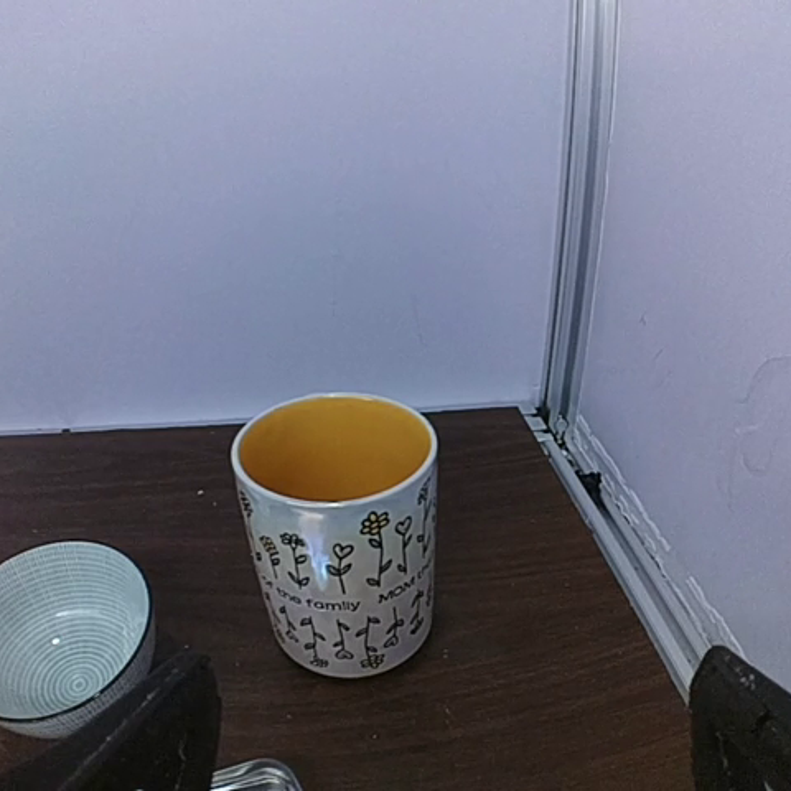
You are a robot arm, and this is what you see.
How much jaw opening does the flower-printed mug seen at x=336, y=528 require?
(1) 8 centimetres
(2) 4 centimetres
(1)
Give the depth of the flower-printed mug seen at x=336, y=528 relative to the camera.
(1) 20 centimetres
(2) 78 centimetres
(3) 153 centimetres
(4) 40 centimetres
(1)
